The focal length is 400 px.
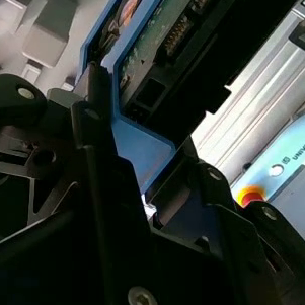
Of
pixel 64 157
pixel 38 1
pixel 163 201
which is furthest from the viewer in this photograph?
pixel 38 1

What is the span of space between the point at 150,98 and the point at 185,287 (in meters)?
0.066

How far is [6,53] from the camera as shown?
1.414ft

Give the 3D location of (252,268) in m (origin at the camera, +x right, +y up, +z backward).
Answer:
(0.022, -0.026, -0.095)

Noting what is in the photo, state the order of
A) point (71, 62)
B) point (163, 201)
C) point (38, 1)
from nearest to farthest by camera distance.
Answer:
1. point (163, 201)
2. point (38, 1)
3. point (71, 62)

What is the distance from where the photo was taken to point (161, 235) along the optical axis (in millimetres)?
96

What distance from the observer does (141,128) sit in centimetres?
13.1

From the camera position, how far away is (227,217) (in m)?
0.108

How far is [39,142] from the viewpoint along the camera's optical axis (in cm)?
10.7

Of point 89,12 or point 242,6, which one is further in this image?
point 89,12

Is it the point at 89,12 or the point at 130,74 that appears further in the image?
the point at 89,12

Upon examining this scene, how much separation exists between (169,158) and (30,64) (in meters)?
0.340

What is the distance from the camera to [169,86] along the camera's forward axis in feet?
0.430

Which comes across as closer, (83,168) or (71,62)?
(83,168)

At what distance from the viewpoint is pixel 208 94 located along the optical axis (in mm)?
132

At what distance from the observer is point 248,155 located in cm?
55.0

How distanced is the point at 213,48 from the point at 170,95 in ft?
0.065

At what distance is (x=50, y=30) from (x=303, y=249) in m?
0.240

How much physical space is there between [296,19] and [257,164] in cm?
17.3

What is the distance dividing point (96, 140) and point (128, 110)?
0.105 feet

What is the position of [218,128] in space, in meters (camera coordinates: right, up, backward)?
(0.082, 0.031, -0.520)

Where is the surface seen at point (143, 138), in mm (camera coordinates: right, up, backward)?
(-3, 5, -131)

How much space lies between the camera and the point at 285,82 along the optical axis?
492 millimetres
